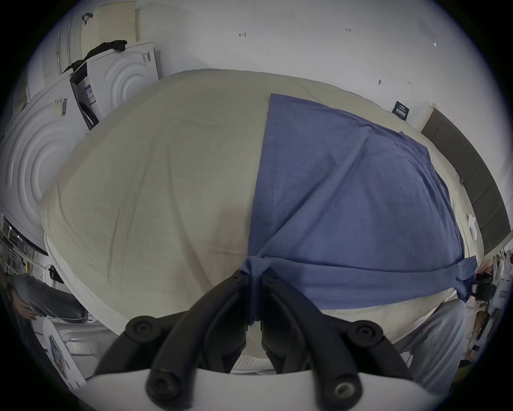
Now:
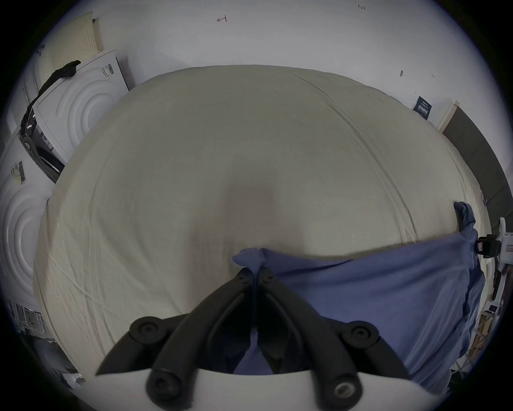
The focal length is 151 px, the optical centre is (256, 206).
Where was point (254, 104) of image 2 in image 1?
[265, 89]
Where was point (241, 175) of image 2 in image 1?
[261, 105]
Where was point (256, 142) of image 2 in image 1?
[267, 99]
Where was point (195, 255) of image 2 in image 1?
[242, 119]
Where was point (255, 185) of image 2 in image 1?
[267, 108]
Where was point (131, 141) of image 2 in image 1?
[191, 95]
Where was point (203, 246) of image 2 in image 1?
[246, 117]
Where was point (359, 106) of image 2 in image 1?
[330, 97]
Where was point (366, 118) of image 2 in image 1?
[332, 101]
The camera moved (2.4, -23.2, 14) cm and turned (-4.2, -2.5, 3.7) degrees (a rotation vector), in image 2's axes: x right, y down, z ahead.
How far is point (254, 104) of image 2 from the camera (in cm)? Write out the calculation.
Match in image 1: (265, 89)
Lens distortion: too large to triangulate
Depth ≈ 23.2 cm
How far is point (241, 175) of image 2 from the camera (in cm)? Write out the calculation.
Match in image 1: (261, 105)
Lens distortion: too large to triangulate
Depth ≈ 15.6 cm
